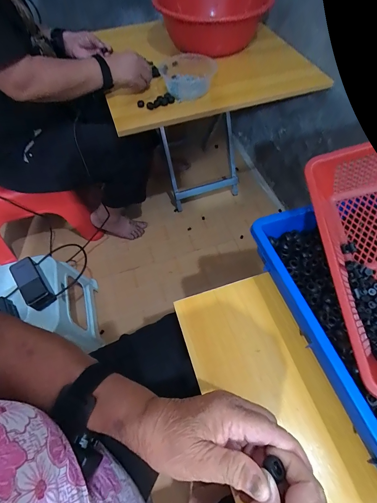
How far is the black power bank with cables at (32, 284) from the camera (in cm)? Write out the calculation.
Opposite edges: (19, 260), (45, 308)
True size: about 13.3 cm
Apparent size = sqrt((45 - 19)^2 + (308 - 260)^2) = 55 px
Focal length: about 260 px
Depth = focal length * true size / apparent size = 260 * 13.3 / 55 = 62.9 cm
